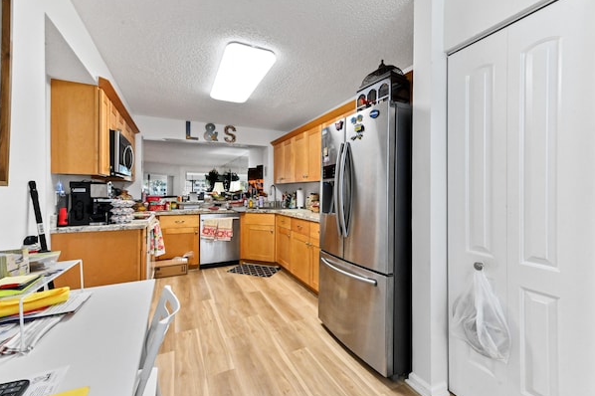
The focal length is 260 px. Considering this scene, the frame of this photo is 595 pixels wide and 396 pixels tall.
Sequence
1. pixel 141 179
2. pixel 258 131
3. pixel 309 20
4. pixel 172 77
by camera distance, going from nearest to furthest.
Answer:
pixel 309 20 → pixel 172 77 → pixel 141 179 → pixel 258 131

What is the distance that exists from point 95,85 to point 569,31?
3034mm

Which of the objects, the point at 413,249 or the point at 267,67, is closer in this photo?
the point at 413,249

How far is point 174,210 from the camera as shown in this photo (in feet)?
13.1

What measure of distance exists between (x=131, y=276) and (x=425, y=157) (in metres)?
2.56

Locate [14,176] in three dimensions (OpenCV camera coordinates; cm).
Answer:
(-134, -10, 121)

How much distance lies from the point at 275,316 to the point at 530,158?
223 cm

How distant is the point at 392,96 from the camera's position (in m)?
1.81

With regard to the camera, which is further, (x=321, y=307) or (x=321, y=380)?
(x=321, y=307)

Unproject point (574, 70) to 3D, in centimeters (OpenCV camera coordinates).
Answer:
(114, -52, 105)

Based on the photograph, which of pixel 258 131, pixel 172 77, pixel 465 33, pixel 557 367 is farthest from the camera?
pixel 258 131

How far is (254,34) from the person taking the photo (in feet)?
6.59

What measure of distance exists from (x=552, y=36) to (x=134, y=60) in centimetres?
296

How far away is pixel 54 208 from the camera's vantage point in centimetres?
213

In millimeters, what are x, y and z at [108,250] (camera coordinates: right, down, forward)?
(-1636, 455, 2214)

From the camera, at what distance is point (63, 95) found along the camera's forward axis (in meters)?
2.07

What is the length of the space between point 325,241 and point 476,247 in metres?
1.10

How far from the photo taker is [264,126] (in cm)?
477

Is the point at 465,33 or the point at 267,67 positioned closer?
the point at 465,33

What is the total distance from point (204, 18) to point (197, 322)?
247cm

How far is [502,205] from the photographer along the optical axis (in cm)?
129

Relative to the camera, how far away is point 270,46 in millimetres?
2173

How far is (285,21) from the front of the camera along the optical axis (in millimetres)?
1855
